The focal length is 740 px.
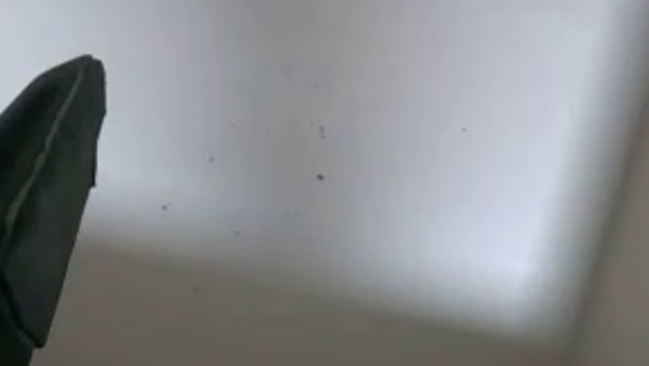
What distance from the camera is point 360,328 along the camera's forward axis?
32.2 cm

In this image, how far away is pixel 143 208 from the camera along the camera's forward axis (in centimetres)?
30.6

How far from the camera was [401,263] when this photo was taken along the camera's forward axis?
1.041 feet

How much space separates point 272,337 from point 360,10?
0.463ft

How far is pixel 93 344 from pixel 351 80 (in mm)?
151

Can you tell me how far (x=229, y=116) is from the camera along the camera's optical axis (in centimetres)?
29.9

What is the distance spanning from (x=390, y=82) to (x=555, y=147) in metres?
0.075

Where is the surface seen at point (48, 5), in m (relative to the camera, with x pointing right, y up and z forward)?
(-0.108, 0.070, 0.286)

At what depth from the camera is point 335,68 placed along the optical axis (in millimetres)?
296

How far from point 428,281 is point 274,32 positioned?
0.123 metres

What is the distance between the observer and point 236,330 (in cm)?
31.7

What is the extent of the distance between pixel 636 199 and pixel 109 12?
217 millimetres

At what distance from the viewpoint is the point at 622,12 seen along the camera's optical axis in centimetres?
28.7

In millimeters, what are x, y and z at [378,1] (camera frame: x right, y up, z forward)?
(21, 72, 289)

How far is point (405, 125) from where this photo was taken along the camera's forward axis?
30.3cm

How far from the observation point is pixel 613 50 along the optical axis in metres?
0.293

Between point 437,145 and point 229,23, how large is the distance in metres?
0.098

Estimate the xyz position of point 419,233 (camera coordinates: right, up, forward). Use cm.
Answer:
(4.0, -2.1, 31.5)
